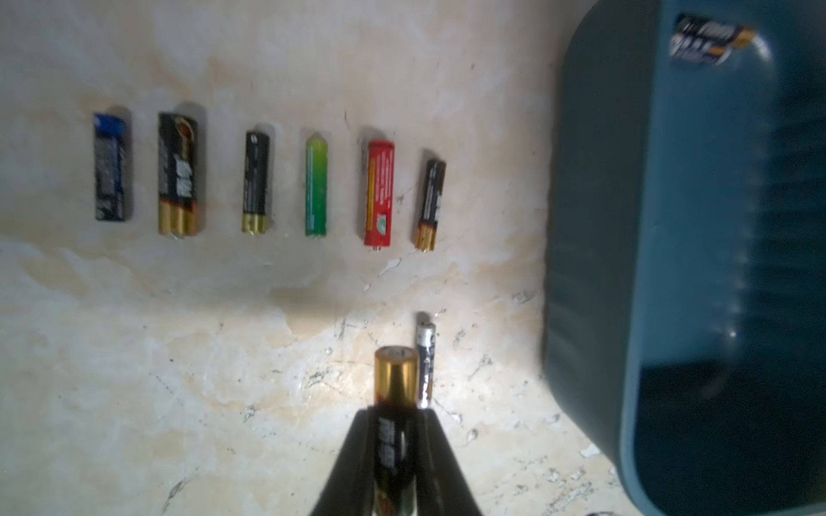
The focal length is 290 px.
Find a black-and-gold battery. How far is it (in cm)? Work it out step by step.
Location: (397, 359)
Edge pixels: (376, 431), (414, 431)
Size in the image = 414 - 376 = 38 px
Real size ≈ 1.1 cm
Depth = focal length * real size / size in the image = 290 * 1.1 / 38 = 8.4 cm
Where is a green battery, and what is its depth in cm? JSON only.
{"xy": [316, 145], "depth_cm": 13.3}
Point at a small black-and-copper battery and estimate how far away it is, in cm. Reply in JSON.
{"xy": [254, 219], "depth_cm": 13.2}
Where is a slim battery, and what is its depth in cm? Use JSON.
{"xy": [110, 127], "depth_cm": 12.1}
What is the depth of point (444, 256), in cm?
15.8
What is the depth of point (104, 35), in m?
0.12
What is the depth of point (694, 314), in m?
0.18
